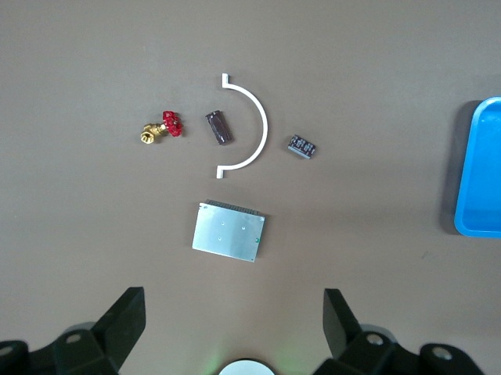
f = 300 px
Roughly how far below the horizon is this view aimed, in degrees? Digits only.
78

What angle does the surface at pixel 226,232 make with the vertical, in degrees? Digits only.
90

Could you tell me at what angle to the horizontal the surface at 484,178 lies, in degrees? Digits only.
1

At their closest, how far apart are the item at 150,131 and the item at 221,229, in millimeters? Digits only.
148

